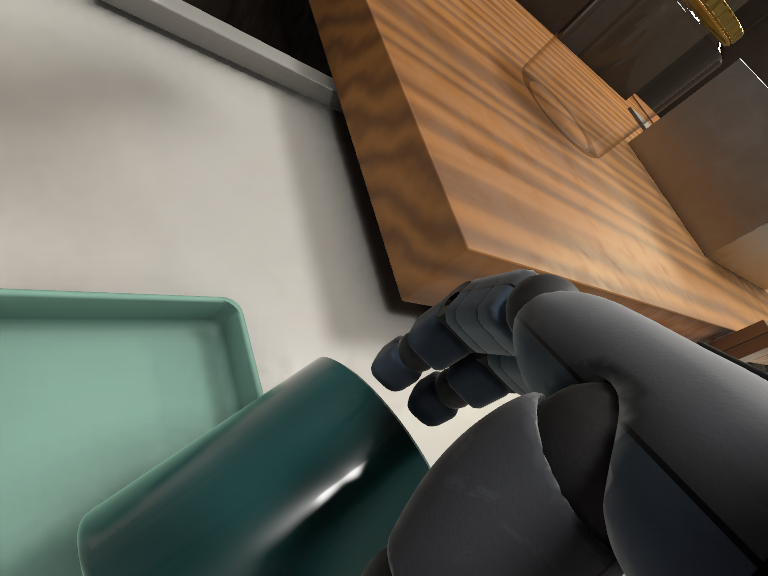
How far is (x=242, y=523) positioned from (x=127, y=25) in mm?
394

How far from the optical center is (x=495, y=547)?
6.6 centimetres

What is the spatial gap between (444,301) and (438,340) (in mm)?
14

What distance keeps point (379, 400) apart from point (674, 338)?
0.370ft

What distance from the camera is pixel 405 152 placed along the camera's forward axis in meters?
0.388

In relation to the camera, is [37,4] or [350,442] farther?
[37,4]

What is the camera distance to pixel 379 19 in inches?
17.92

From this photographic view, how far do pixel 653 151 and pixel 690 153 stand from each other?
0.071 meters

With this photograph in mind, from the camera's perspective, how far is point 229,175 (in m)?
0.366

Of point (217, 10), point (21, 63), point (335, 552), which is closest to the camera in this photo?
point (335, 552)

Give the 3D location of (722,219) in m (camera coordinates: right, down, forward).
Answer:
(0.618, -0.125, 0.902)

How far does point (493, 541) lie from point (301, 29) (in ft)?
2.367

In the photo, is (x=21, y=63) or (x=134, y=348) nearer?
(x=134, y=348)

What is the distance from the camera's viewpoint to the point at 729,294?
2.835ft

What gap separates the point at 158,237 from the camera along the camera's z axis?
0.298 metres

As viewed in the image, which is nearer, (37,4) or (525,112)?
(37,4)

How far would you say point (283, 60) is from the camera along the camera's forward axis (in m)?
0.457

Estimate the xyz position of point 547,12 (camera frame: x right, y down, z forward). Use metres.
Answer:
(0.389, -0.655, 1.174)

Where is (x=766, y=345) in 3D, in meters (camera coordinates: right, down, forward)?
(0.510, 0.077, 0.659)

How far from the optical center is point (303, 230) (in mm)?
387

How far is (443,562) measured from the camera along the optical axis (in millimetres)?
70

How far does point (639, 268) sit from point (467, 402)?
1.609ft

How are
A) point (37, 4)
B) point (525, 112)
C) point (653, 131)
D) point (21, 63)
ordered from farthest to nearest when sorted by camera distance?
1. point (653, 131)
2. point (525, 112)
3. point (37, 4)
4. point (21, 63)
